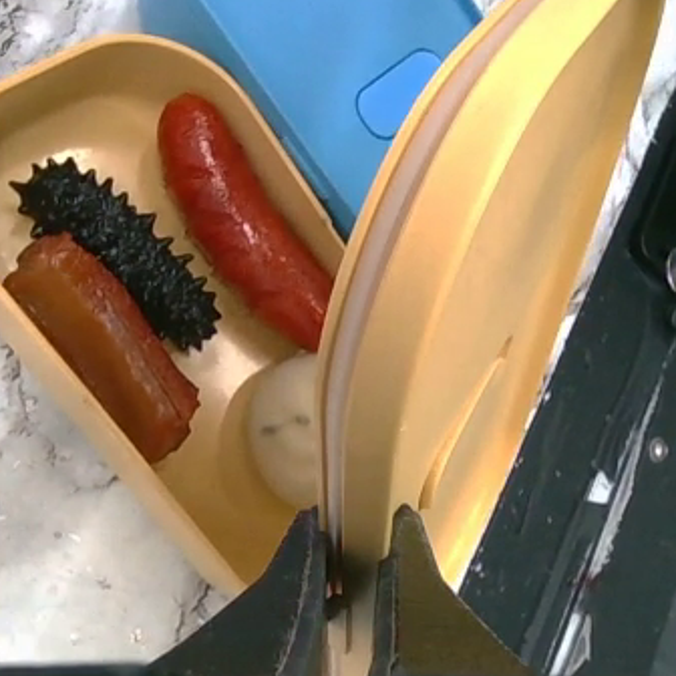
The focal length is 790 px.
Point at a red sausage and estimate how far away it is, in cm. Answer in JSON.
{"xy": [260, 258], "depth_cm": 26.5}
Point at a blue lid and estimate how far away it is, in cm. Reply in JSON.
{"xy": [332, 29], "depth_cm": 26.8}
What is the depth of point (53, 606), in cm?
25.2
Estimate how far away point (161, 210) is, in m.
0.27
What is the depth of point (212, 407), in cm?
27.6
